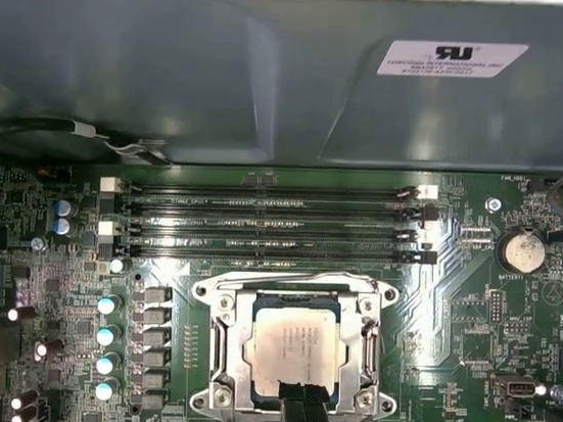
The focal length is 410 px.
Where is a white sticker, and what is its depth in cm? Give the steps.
Location: (409, 57)
Edge pixels: (386, 57), (513, 61)
Span in the image = sqrt((513 - 386)^2 + (61 - 57)^2) = 127 px
Real span ≈ 3.0 cm
Distance = focal length * real span / span in the image = 410 * 3.0 / 127 = 9.7 cm
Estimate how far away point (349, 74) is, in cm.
10.5
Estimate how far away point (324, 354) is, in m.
0.196
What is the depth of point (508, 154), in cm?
17.9
